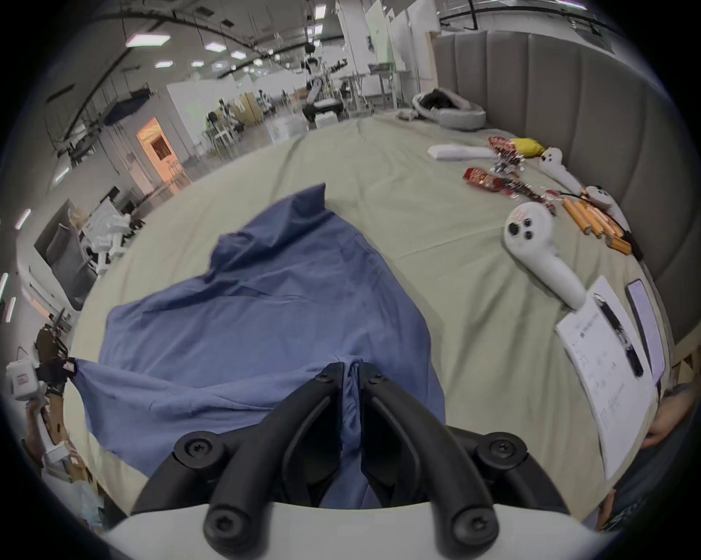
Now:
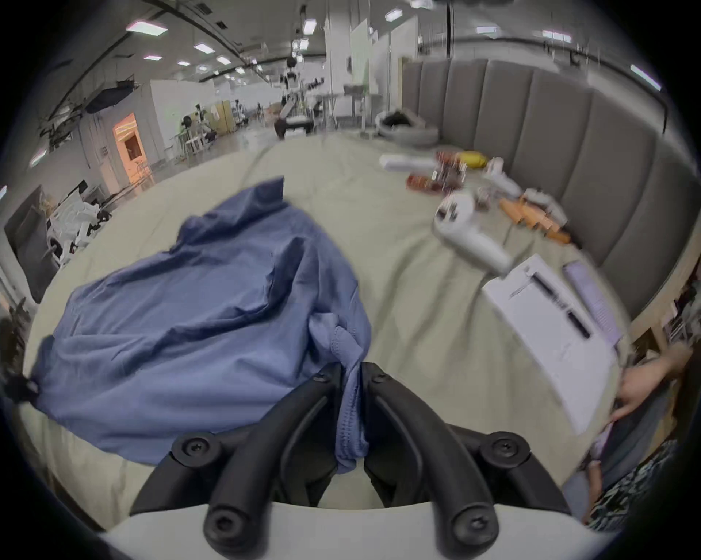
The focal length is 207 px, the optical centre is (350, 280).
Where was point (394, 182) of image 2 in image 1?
[449, 179]
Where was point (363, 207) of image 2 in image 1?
[422, 216]
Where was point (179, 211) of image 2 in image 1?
[211, 222]
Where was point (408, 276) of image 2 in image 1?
[482, 317]
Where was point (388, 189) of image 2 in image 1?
[446, 190]
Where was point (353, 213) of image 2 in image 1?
[412, 226]
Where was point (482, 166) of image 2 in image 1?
[538, 154]
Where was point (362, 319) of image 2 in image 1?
[435, 380]
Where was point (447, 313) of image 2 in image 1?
[521, 363]
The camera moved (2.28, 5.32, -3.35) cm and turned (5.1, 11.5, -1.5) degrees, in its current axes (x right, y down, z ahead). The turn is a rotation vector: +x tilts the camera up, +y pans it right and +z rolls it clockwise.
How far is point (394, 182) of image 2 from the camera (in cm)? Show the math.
In image 1: (449, 179)
Lens distortion: too large to triangulate
Depth ≈ 36.4 cm
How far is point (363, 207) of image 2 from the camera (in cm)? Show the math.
In image 1: (422, 216)
Lens distortion: small
With the camera's turn undone = (422, 216) rotated by (-5.1, -11.5, 1.5) degrees = (378, 239)
Parallax in y = 239 - 207 = 32 px
Pixels from centre = 239 - 280 = -41 px
Depth = (focal length * move down - pixels from centre * move ahead) / parallax = (207 * 5.32 - (-41) * (-3.35)) / 32 = (1101.24 - 137.35) / 32 = 963.89 / 32 = 30.1 cm
